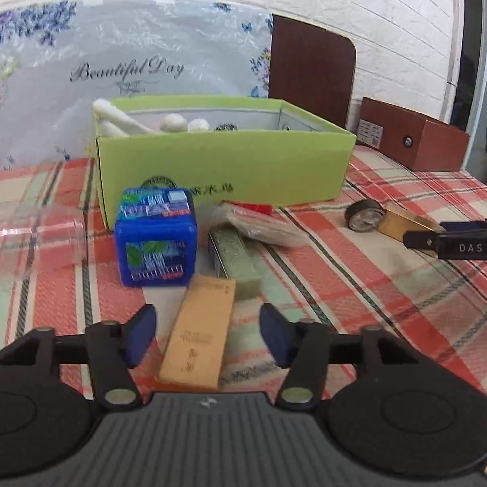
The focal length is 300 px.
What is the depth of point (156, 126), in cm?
36.3
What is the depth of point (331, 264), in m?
0.242
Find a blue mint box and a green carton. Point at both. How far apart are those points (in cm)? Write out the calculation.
Blue mint box: at (155, 230), depth ≈ 18.4 cm
Green carton: at (284, 155), depth ≈ 27.7 cm
Offset in the image plane ≈ 13.0 cm
Depth offset = 27.7 - 18.4 = 9.3 cm
Total distance = √(offset in the image plane² + depth offset²) = √(13.0² + 9.3²) = 16.0 cm
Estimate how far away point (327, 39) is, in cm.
44.5
